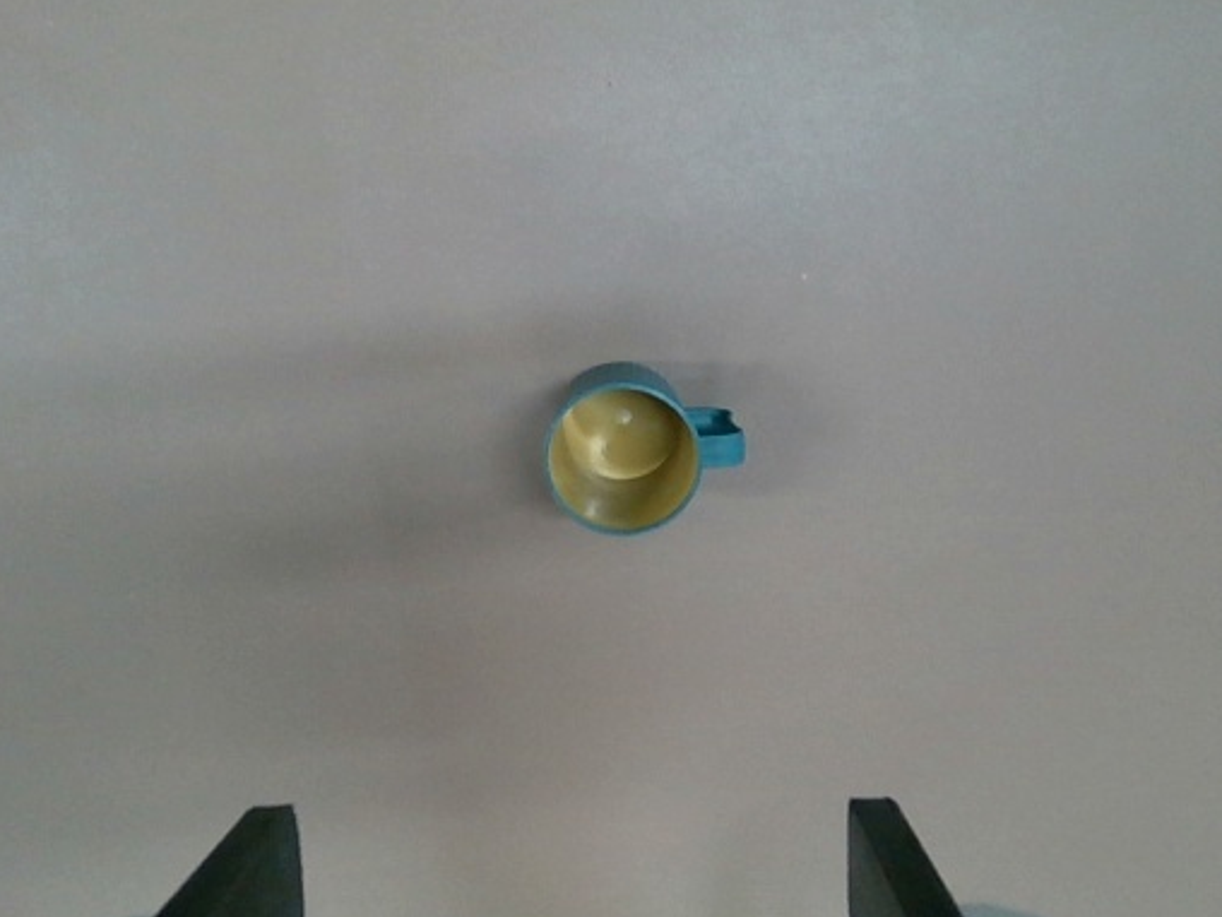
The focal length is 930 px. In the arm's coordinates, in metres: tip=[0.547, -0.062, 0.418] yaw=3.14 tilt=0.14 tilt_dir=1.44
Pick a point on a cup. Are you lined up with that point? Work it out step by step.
Cup: pixel (626, 451)
Where the gripper would land: (622, 404)
Error right in the picture ≈ 0.001 m
Error up in the picture ≈ -0.029 m
Picture right, in the arm's axes = (cos(yaw), sin(yaw)) = (cos(3.14), sin(3.14)) = (-1.000, 0.002)
Picture up, in the arm's axes = (-sin(yaw), cos(yaw)) = (-0.002, -1.000)
Move = error right * picture right + error up * picture up = 0.001 * (-1.000, 0.002) + (-0.029) * (-0.002, -1.000) = (-0.001, 0.029) m
Goal = tip + move = (0.547, -0.062) + (-0.001, 0.029) = (0.546, -0.033) m
Distance to move = sqrt((-0.001)^2 + 0.029^2) = 0.029 m
Lined up (within 0.02 m)? 0.029 >= 0.02, so no
